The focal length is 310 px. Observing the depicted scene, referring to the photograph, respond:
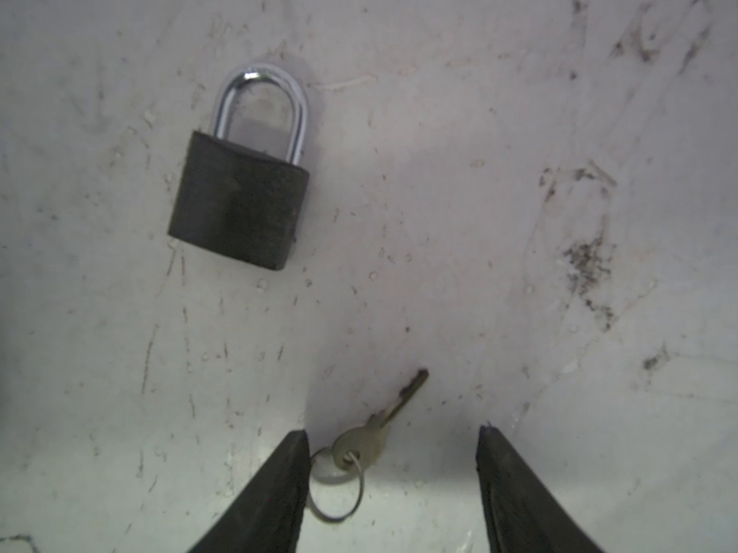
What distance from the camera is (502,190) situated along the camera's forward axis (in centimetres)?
9.0

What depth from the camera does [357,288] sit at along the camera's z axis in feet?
0.321

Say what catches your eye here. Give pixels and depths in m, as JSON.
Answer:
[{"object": "worktop", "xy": [624, 143], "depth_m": 0.086}]

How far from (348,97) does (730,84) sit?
0.367ft

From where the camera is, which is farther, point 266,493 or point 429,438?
point 429,438

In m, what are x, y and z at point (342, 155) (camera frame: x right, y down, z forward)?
(-0.008, -0.034, 0.094)

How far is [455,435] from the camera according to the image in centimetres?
10.0

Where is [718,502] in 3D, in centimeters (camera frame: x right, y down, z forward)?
(11.4, 6.9, 9.5)

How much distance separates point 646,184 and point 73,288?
180mm

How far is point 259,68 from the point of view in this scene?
0.299ft

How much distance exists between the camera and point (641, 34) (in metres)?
0.082

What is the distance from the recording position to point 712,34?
0.264 ft

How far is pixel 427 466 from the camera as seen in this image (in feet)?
0.333

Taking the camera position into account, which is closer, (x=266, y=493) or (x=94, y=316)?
(x=266, y=493)

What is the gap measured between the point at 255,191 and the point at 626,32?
114 millimetres

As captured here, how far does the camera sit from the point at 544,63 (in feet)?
0.281

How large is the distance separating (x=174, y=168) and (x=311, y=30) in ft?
0.187

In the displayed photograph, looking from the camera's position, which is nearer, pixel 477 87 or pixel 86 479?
pixel 477 87
